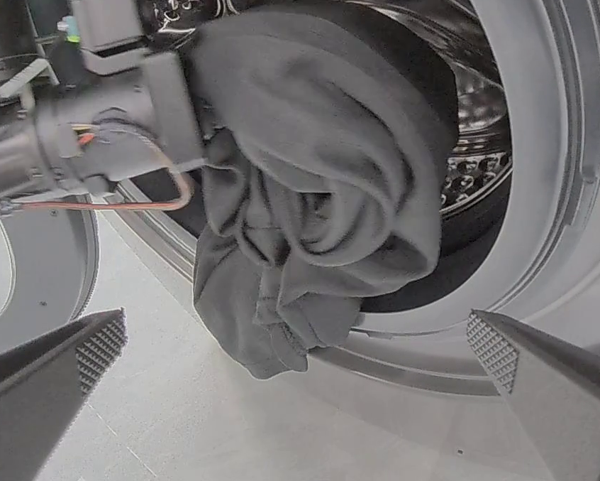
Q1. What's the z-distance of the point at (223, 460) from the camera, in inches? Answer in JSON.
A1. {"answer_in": 20.3}

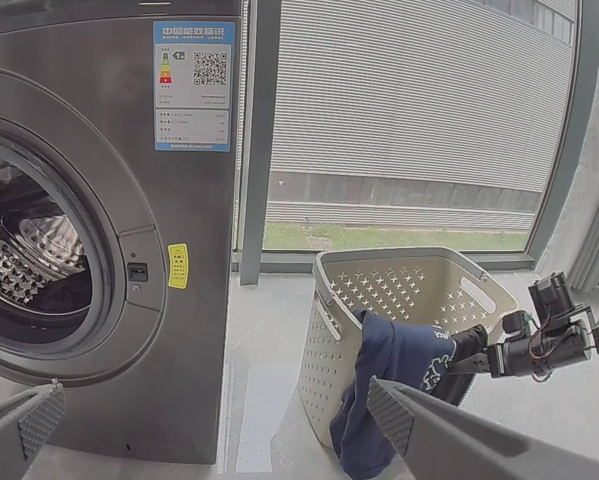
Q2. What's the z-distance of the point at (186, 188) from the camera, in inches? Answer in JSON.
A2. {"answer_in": 10.9}

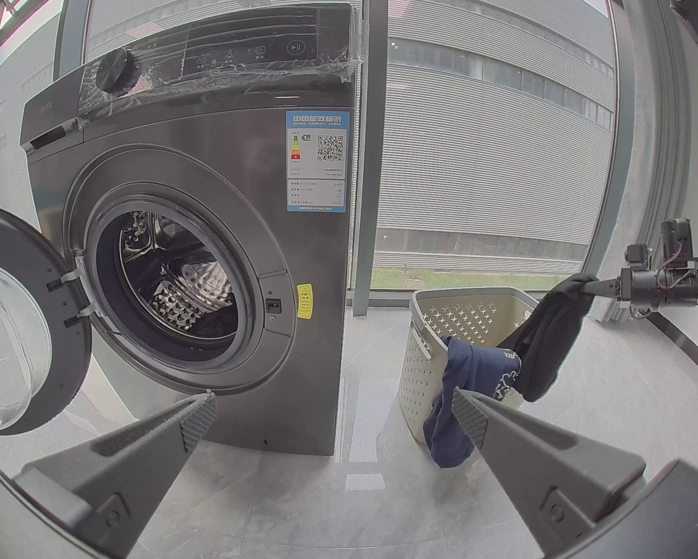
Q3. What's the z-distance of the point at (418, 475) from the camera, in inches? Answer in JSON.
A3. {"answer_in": 20.6}

